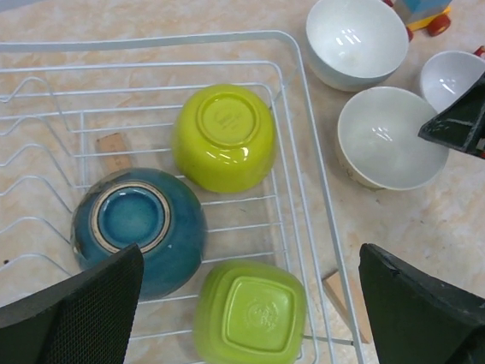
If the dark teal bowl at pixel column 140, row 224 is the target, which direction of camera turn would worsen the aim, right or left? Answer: Right.
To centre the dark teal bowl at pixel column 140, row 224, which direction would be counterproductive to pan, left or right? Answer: Right.
